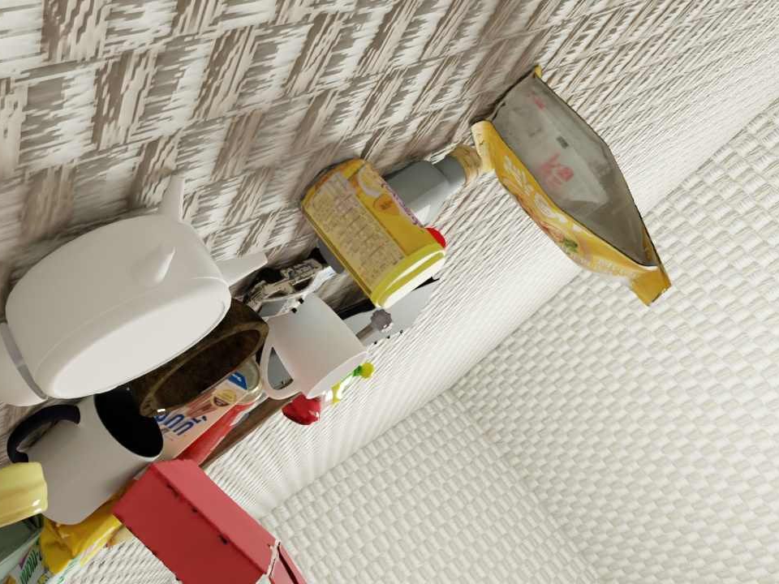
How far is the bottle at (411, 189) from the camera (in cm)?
66.4
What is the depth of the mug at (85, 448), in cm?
62.7
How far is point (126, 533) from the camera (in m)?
0.97
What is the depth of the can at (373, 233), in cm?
57.2
